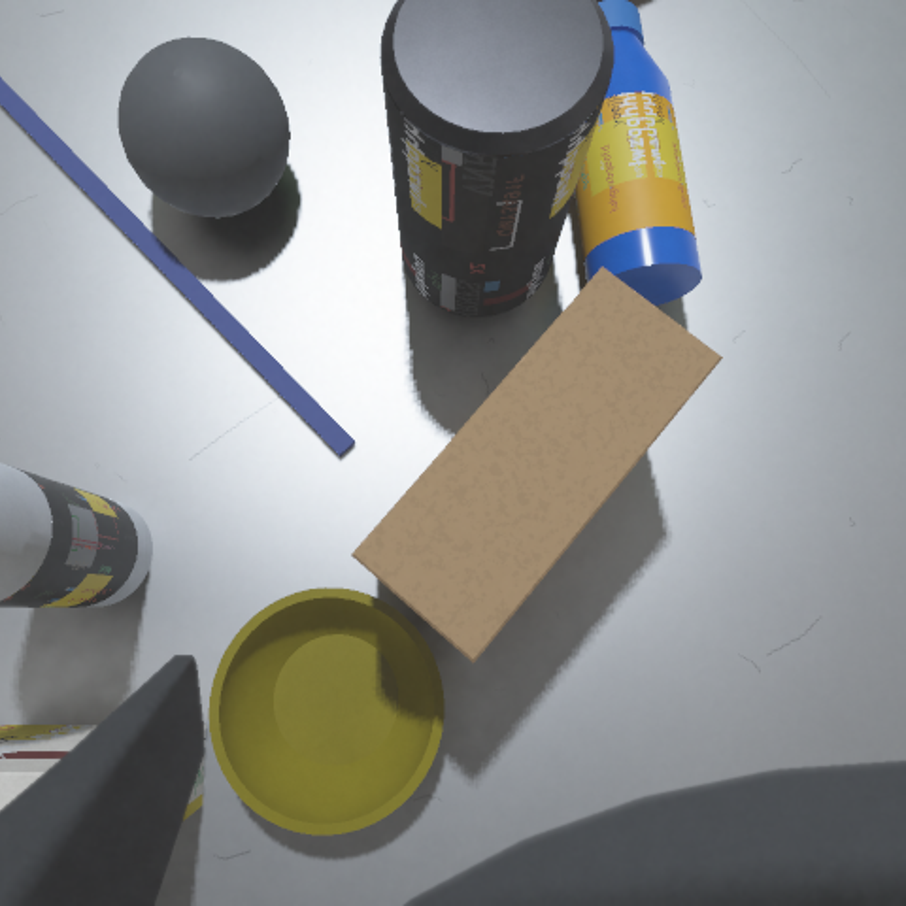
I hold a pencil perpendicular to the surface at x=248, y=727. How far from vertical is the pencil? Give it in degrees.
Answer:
Approximately 56 deg.
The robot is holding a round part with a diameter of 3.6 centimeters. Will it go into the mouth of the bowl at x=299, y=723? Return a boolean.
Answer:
True
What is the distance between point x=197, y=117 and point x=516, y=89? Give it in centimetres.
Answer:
Approximately 12.9 centimeters.
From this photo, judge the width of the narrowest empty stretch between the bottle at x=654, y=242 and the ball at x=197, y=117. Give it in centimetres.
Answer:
Approximately 11.6 centimeters.
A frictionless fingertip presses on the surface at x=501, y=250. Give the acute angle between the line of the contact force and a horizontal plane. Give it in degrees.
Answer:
Approximately 0 deg.
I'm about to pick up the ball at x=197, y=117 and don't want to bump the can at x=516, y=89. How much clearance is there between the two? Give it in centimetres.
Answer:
Approximately 5.0 centimeters.
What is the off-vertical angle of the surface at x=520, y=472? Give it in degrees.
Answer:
Approximately 90 deg.
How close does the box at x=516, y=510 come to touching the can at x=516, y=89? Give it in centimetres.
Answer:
Approximately 2.8 centimeters.
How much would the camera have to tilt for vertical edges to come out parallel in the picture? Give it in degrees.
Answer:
Approximately 78 deg.
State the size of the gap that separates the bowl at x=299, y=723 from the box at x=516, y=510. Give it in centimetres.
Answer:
Approximately 0.5 centimeters.
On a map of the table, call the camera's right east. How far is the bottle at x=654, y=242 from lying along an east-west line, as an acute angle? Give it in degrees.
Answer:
Approximately 85 deg.
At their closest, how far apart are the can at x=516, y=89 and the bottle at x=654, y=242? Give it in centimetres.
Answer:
Approximately 0.8 centimeters.
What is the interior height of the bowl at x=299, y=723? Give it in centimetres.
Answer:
Approximately 2.4 centimeters.
